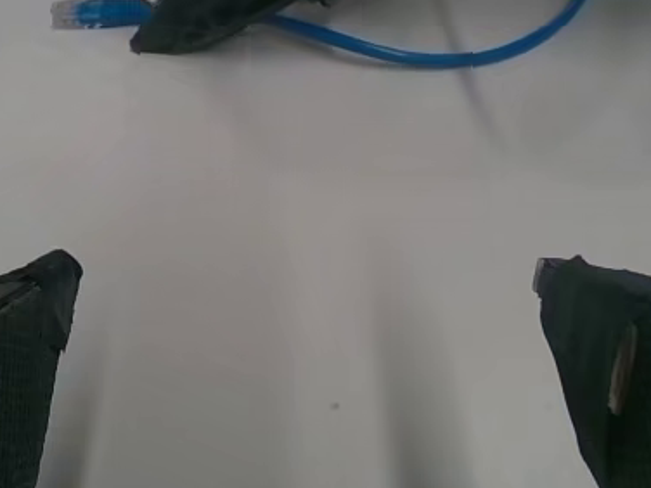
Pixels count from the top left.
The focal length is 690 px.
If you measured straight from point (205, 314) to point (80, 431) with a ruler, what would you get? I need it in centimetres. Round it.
~5 centimetres

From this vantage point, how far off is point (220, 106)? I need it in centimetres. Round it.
~25 centimetres

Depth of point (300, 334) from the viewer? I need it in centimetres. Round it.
~19 centimetres

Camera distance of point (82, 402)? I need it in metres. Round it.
~0.17 metres

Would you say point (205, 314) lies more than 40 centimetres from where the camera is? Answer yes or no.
no

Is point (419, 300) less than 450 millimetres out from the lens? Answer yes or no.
yes

